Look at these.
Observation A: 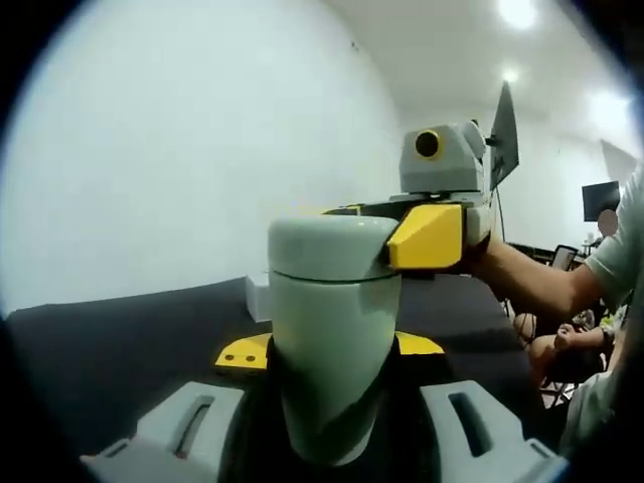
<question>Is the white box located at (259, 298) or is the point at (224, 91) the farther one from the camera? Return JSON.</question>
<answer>{"estimate": "point at (224, 91)"}</answer>
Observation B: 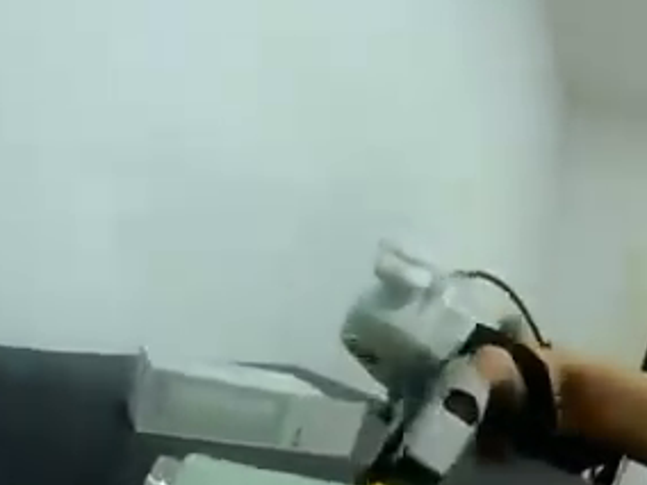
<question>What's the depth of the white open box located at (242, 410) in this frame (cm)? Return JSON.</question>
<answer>{"estimate_cm": 43.0}</answer>
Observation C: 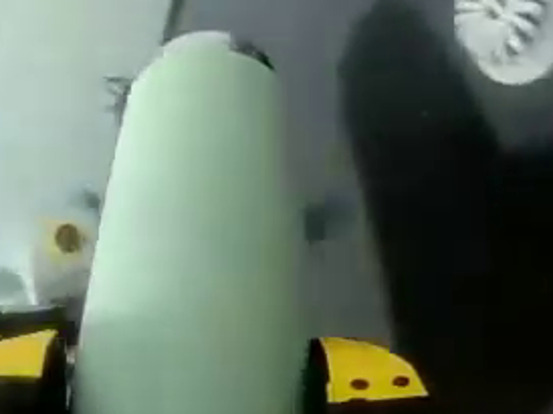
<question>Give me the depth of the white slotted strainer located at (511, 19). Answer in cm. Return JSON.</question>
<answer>{"estimate_cm": 10.5}</answer>
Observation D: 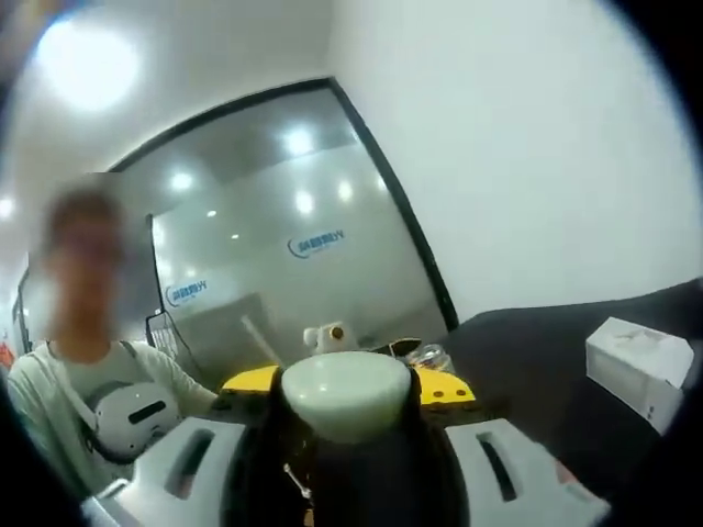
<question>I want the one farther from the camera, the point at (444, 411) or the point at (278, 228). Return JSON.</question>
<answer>{"estimate": "point at (278, 228)"}</answer>
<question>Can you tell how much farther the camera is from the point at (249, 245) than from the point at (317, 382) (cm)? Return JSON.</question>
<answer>{"estimate_cm": 85.6}</answer>
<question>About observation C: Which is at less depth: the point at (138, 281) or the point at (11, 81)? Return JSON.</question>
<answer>{"estimate": "point at (138, 281)"}</answer>
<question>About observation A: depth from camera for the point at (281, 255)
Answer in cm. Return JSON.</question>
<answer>{"estimate_cm": 7.5}</answer>
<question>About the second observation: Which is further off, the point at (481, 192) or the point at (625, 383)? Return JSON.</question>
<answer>{"estimate": "point at (481, 192)"}</answer>
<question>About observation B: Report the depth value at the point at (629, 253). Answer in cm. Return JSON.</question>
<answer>{"estimate_cm": 214.7}</answer>
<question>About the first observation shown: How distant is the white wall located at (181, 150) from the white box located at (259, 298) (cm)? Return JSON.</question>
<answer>{"estimate_cm": 39.9}</answer>
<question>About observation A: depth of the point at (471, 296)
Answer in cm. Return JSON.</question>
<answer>{"estimate_cm": 43.2}</answer>
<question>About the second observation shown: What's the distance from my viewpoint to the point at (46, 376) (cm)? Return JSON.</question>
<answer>{"estimate_cm": 45.0}</answer>
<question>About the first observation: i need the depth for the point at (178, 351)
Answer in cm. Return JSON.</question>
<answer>{"estimate_cm": 19.4}</answer>
